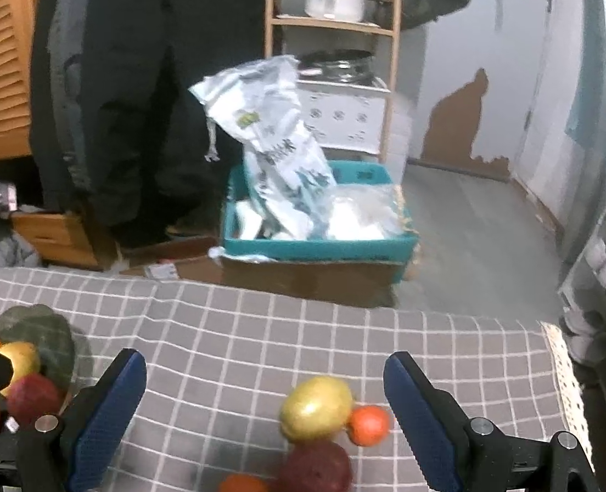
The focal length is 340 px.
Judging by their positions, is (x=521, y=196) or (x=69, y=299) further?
(x=521, y=196)

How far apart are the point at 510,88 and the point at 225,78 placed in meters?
1.550

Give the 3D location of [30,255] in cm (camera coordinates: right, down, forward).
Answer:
(-86.5, 1.8, 82.6)

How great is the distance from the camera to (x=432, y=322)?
0.417 meters

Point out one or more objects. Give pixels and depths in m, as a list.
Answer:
- loose fruit (315, 468): 0.248 m

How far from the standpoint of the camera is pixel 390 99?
708mm

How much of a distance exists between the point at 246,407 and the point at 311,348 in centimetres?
10.8

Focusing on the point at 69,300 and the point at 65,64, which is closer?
the point at 69,300

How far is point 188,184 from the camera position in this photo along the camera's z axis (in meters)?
0.690

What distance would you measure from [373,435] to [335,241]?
1.125 feet

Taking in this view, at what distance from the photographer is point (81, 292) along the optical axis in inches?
16.19

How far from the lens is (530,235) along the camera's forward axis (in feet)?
4.285

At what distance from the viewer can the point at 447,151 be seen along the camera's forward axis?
5.339 feet

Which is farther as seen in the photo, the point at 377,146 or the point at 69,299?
the point at 377,146

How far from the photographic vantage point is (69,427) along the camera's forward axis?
0.060 metres

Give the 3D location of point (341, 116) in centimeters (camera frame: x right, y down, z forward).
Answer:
(9.4, -30.1, 74.4)

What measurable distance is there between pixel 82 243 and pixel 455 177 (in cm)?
168.3

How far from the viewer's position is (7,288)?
40.2 centimetres
